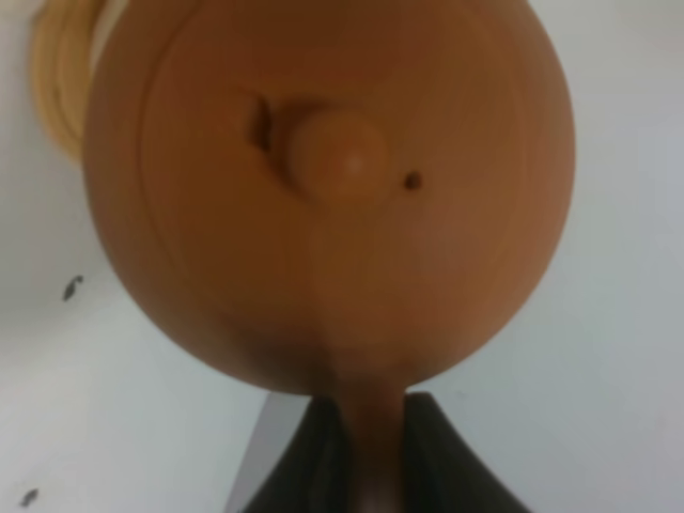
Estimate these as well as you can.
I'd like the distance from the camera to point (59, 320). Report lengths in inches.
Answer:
Roughly 8.8 inches.
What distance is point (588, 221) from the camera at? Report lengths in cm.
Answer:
Roughly 36.4 centimetres.
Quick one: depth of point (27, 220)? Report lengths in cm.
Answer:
Roughly 19.1 centimetres.
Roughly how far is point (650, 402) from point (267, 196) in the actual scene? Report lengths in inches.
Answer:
Roughly 13.9 inches.
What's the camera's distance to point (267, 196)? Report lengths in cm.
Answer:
Roughly 10.8 centimetres.
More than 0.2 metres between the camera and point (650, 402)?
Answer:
Yes.
